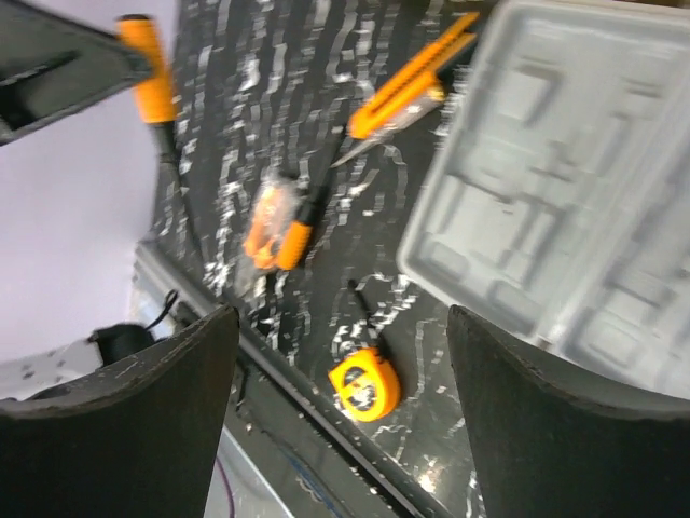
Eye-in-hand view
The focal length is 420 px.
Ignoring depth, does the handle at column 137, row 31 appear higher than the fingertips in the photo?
Yes.
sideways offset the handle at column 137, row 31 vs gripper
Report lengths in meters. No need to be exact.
0.11 m left, approximately.
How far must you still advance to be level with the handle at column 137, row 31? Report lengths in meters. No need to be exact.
About 0.16 m along the axis.
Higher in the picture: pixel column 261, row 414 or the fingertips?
In the picture, the fingertips appear higher than pixel column 261, row 414.
